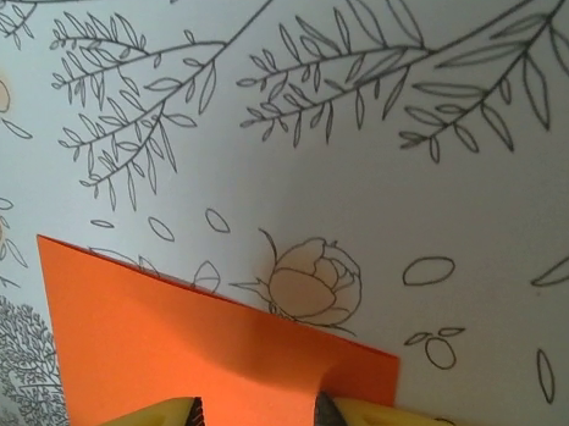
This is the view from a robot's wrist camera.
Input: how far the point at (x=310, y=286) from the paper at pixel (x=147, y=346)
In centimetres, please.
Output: 5.2 centimeters
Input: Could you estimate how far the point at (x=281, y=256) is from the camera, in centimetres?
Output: 8.6 centimeters
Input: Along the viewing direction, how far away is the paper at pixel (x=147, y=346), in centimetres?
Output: 11.3 centimeters
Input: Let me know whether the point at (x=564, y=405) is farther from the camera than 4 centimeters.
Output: Yes
